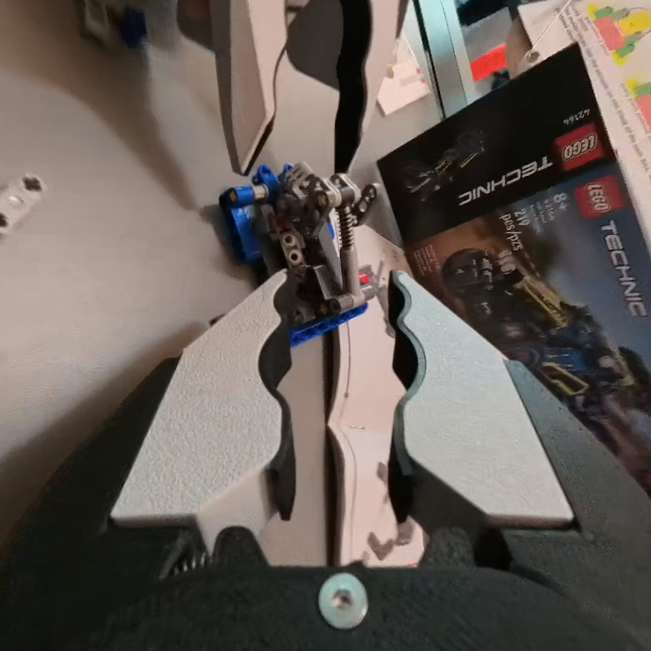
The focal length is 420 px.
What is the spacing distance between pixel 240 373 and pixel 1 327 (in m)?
0.082

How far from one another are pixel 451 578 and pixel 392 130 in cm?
36.0

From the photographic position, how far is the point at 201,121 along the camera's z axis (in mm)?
194

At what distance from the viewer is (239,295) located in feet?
0.616

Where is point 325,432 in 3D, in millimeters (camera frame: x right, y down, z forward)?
(1, 52, 208)

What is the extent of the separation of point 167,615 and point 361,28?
20.9 centimetres

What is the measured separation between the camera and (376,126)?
329 millimetres

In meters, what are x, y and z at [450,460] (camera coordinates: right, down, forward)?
(0.022, 0.023, 0.071)

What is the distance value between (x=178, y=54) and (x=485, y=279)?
0.219 meters

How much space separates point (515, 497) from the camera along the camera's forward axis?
0.213 ft

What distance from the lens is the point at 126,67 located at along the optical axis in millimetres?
171

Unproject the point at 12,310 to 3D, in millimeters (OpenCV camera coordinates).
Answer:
(-91, -5, 125)

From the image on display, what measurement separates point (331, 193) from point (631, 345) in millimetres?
207

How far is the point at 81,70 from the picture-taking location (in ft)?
0.513

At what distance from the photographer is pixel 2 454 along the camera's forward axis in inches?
4.60

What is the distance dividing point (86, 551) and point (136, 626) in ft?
0.054

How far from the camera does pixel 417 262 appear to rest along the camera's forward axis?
30.4cm

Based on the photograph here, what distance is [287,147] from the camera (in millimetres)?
237
